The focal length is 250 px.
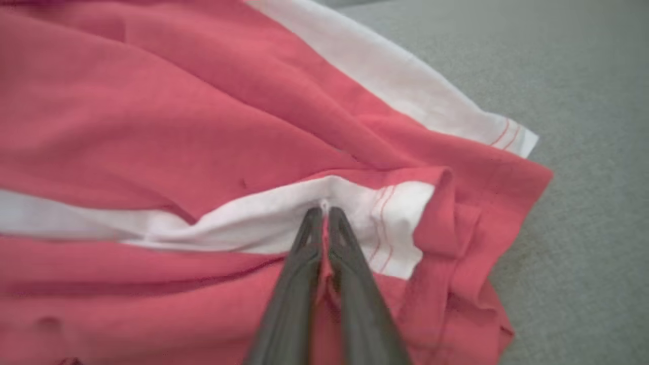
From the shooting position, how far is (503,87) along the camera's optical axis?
0.498 feet

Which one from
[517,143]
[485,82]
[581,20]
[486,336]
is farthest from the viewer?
[581,20]

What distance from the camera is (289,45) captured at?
0.12 meters

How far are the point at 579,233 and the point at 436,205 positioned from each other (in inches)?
3.06

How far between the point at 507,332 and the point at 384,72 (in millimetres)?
118

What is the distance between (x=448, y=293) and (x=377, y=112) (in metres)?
0.08

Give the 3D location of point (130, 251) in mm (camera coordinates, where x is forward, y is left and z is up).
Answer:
(94, 76, -23)

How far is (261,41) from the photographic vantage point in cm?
11.8

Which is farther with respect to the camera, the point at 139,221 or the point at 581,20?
the point at 581,20

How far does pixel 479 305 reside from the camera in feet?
0.26

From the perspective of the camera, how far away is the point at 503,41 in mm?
180

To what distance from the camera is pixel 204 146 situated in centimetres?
10.1

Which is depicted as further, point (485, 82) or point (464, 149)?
point (485, 82)

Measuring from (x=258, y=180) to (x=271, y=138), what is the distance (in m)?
0.02

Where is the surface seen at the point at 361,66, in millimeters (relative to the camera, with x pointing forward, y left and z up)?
(118, -17, 61)

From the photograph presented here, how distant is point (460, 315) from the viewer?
0.09m

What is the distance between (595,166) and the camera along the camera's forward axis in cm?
12.0

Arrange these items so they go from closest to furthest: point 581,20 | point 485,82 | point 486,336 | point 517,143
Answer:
point 486,336, point 517,143, point 485,82, point 581,20

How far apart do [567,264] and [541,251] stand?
1.1 cm

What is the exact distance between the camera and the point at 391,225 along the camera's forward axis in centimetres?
8.9

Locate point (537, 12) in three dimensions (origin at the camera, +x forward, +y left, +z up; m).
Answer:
(0.204, -0.186, 0.158)

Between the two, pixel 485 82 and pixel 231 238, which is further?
pixel 485 82
